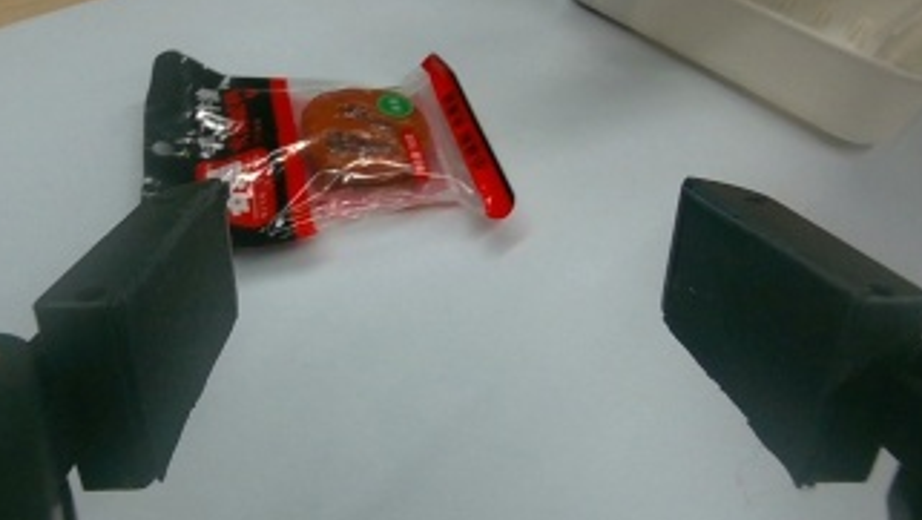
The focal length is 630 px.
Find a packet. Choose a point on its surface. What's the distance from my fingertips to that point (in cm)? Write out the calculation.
Where the fingertips would meet: pixel (441, 214), depth ≈ 10.8 cm
Packet: pixel (326, 150), depth ≈ 27.2 cm
Forward = object depth - fingertip depth = 27.2 - 10.8 = 16.4 cm
Right of the fingertips ≈ -4.3 cm
Down from the fingertips ≈ -3.5 cm
Total distance = √(forward² + right² + down²) = √(16.4² + (-4.3)² + (-3.5)²) = 17.3 cm
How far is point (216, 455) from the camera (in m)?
0.201
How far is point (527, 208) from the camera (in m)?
0.291
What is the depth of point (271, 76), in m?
0.335
